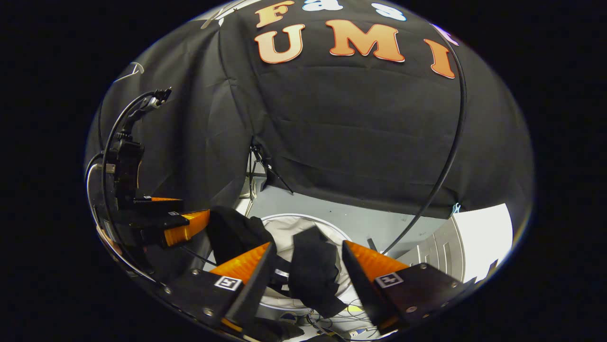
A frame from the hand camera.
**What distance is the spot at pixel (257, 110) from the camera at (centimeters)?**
84.6 centimeters, roughly.

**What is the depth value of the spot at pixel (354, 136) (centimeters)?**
Depth: 75.3 centimeters.

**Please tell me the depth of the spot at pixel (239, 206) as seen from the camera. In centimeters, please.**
101.2 centimeters.

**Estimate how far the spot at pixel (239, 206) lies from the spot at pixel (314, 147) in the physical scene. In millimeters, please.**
They're about 706 millimeters apart.

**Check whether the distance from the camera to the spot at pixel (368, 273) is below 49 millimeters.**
nope

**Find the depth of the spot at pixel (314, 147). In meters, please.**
Somewhere near 0.879 meters.

